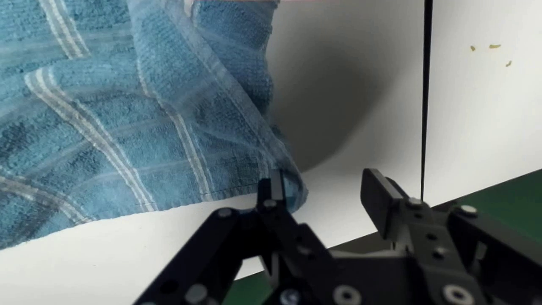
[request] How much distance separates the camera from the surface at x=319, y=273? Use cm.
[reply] 8 centimeters from the camera.
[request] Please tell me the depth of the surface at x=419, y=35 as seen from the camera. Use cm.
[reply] Roughly 21 centimeters.
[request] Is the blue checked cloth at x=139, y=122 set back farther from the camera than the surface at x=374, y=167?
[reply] No
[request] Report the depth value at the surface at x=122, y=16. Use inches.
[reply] Maybe 7 inches.
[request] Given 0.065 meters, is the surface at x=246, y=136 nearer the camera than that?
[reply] No
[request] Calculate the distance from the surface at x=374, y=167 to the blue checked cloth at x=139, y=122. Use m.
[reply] It comes to 0.22 meters.
